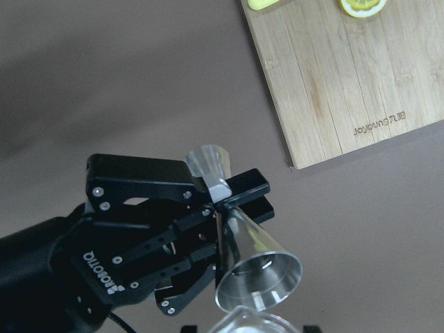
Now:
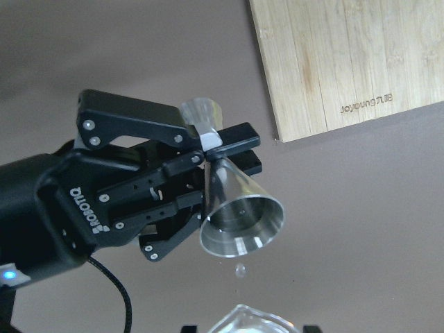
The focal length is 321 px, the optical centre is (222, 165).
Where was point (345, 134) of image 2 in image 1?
[360, 156]
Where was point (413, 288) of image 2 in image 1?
out of view
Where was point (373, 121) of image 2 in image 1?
[388, 140]
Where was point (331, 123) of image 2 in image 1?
[346, 146]
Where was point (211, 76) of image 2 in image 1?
[220, 110]
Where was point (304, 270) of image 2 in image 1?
[332, 299]
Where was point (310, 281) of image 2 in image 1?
[340, 310]
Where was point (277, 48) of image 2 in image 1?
[283, 77]
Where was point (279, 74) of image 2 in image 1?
[288, 102]
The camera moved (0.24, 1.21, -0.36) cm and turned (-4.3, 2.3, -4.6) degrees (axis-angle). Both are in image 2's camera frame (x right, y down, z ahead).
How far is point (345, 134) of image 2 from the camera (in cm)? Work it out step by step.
Same point in image 1: (360, 156)
Lens distortion: small
Without the rotation = (360, 156) rotated by (4.3, -2.3, 4.6) degrees = (347, 143)
Disparity in y = 143 - 134 = 9 px, too small to triangulate
Estimated depth ≈ 46.0 cm
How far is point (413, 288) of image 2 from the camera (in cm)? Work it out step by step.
Same point in image 1: out of view, so can't triangulate
Estimated depth ≈ 53.5 cm
